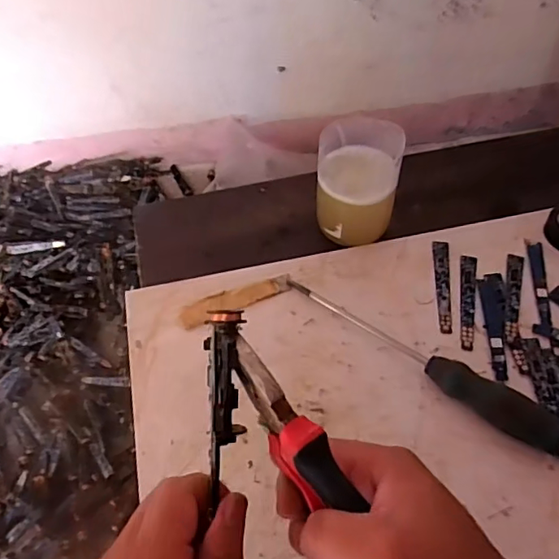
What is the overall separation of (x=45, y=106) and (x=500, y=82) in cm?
94.5

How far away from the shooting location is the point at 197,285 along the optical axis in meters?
0.50

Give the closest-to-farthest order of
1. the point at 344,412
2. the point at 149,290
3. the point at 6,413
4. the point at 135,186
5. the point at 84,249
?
the point at 344,412, the point at 149,290, the point at 6,413, the point at 84,249, the point at 135,186

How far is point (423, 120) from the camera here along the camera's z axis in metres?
1.19

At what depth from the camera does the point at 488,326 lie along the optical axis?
464mm

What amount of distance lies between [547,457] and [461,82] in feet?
2.99

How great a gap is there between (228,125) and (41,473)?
0.77 meters

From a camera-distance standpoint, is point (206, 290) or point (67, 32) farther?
point (67, 32)

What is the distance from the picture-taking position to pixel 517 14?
102.3cm

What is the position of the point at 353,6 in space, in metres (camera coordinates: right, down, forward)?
(0.138, -0.507, 0.998)

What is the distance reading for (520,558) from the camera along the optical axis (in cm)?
36.6

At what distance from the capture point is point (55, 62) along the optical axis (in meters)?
1.03

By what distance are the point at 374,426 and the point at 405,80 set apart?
2.879ft

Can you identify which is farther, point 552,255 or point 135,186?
point 135,186

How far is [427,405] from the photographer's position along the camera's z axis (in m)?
0.43

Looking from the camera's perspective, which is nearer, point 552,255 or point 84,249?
point 552,255

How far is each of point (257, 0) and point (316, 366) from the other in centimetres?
80.7

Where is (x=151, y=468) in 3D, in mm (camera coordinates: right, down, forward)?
(-97, 143, 406)

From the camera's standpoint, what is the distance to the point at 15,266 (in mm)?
1035

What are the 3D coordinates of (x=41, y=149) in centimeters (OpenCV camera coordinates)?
(-51.6, -28.2, 116.3)

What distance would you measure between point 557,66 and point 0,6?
105.8 centimetres

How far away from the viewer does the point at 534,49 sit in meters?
1.07

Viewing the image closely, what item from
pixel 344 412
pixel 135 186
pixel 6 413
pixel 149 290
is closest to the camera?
pixel 344 412
